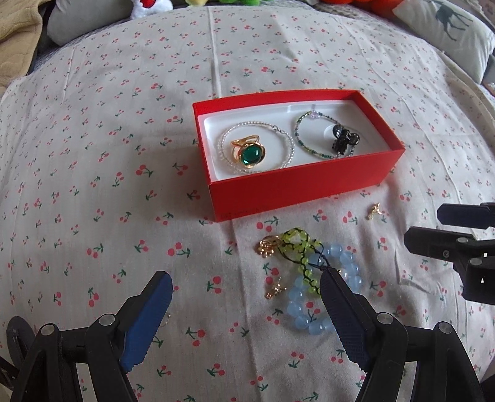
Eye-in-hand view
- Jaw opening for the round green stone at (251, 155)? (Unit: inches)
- 0.7 in
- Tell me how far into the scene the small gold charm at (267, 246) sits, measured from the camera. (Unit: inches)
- 7.2 in
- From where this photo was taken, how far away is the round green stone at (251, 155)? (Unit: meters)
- 0.169 m
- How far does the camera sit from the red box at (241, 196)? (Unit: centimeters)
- 16.5 cm
